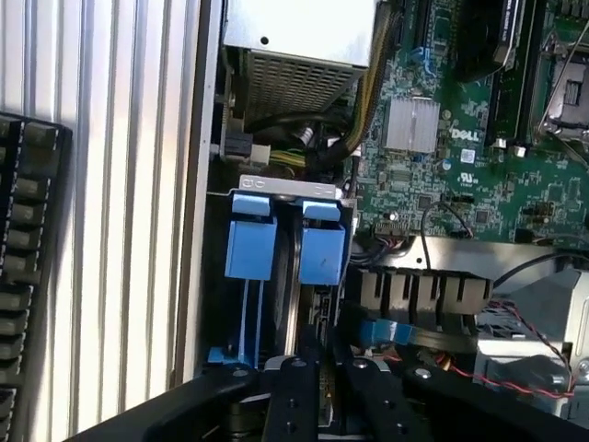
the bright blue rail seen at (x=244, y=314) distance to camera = 19.5 cm
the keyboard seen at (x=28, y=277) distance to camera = 28.1 cm
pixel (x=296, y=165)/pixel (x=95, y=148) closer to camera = pixel (x=296, y=165)
